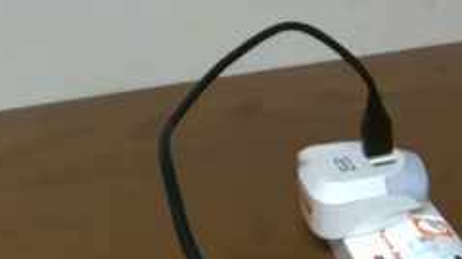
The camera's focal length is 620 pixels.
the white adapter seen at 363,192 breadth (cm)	7.0
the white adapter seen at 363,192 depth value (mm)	338
